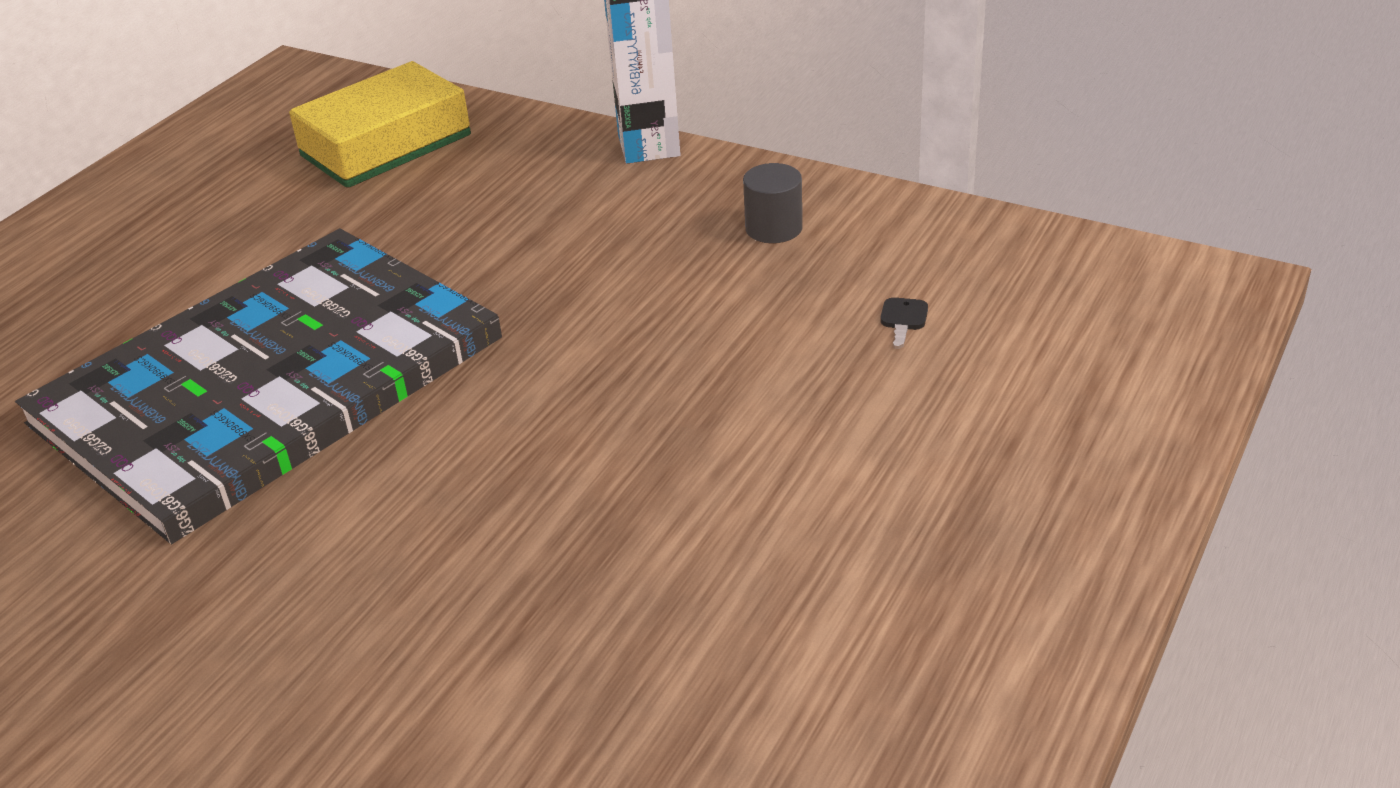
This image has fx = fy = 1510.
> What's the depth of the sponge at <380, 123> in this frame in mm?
1095
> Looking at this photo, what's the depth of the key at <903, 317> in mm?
931
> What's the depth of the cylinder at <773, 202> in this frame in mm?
991
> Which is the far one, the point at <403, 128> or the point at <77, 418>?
point at <403, 128>
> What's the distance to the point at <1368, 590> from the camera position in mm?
1799
